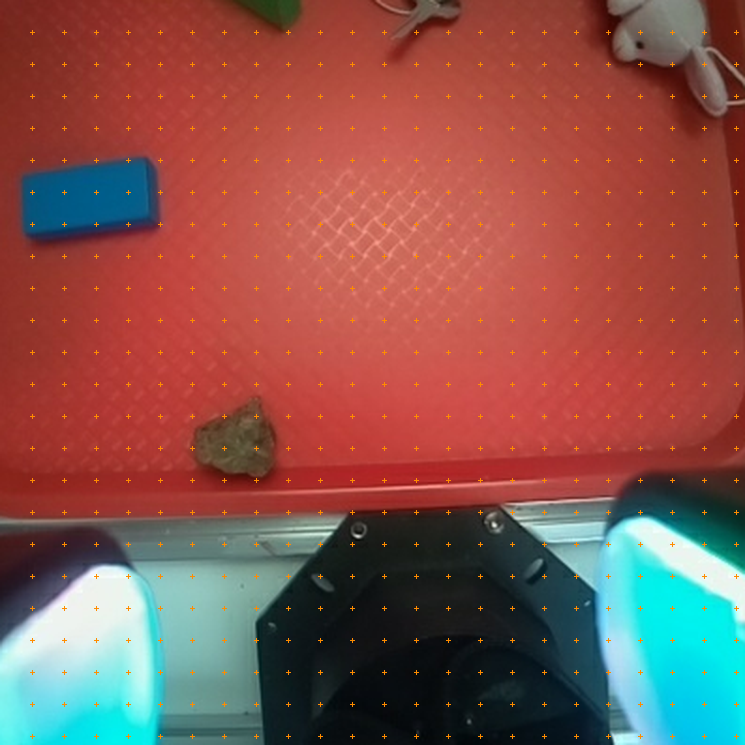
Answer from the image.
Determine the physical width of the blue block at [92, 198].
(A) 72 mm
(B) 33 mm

(B) 33 mm

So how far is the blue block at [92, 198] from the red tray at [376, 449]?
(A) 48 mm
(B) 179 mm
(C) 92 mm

(B) 179 mm

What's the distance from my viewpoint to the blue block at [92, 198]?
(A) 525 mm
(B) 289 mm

(B) 289 mm

